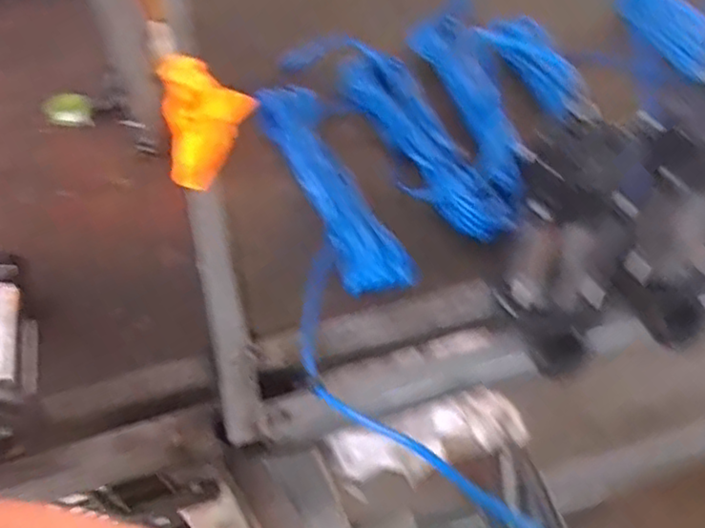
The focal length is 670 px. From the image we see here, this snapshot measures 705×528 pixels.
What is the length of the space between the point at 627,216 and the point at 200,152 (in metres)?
0.55

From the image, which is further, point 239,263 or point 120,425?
point 239,263

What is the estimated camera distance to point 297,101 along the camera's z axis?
915 millimetres

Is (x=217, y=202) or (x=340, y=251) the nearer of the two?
(x=340, y=251)

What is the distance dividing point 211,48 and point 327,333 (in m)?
0.71

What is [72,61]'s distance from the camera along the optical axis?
1097 millimetres

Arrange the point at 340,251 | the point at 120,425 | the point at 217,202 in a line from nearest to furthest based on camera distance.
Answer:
the point at 120,425, the point at 340,251, the point at 217,202

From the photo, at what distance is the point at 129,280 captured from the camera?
33.58 inches

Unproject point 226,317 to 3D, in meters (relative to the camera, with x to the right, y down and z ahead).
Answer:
(-0.147, 0.063, 0.782)

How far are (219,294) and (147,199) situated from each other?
0.19 m

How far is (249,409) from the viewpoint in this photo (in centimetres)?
69.3

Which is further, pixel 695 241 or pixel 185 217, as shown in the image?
pixel 185 217

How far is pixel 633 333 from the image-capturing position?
0.70 meters

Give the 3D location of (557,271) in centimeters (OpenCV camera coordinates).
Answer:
(20.5, 0.7, 66.8)

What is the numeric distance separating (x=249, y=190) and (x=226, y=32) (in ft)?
1.61

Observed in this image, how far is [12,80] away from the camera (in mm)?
1085

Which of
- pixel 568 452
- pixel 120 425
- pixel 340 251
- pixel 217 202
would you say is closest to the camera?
pixel 568 452

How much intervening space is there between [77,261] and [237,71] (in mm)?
569

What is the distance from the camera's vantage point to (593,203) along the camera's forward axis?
58.8 cm

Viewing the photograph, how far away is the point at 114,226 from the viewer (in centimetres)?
87.5

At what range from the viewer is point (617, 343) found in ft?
2.32

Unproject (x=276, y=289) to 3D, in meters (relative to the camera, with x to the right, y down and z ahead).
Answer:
(-0.091, 0.030, 0.795)

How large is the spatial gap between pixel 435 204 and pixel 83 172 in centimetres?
47.7
